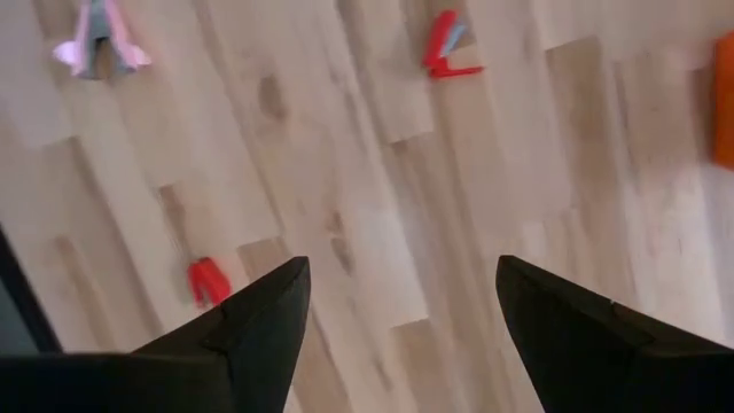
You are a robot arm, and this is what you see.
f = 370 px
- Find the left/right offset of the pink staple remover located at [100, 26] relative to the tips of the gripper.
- 20.6 cm to the left.
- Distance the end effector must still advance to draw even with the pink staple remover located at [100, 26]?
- Approx. 19.4 cm.
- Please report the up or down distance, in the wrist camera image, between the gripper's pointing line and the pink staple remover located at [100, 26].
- 8.4 cm up.
